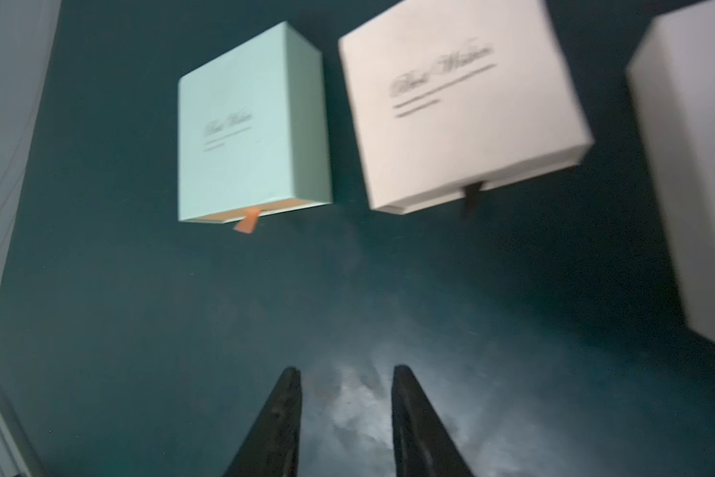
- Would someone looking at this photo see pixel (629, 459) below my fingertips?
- Yep.
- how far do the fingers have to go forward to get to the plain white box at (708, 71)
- 0.038 metres.
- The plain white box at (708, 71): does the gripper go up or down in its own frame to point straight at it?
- Up.
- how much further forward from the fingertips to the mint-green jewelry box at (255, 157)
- 0.109 metres.
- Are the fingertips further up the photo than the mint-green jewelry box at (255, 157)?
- Nope.
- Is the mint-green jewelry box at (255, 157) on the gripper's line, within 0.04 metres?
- Nope.
